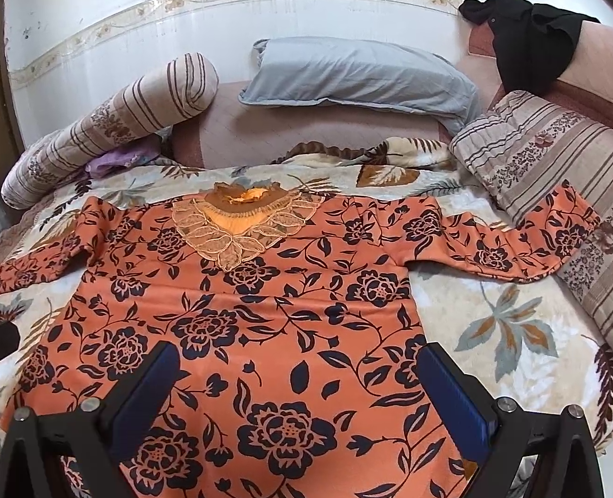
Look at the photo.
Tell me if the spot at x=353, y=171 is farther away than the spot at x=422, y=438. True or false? True
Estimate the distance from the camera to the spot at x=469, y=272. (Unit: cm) Approximately 28.7 centimeters
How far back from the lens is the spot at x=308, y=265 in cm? Approximately 30.6 centimeters
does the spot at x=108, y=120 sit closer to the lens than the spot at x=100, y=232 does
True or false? False
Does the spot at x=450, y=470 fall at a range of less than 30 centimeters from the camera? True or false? True
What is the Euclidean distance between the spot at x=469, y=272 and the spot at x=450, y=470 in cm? Approximately 21.7 centimeters
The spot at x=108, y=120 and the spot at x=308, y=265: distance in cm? Approximately 61.0 centimeters
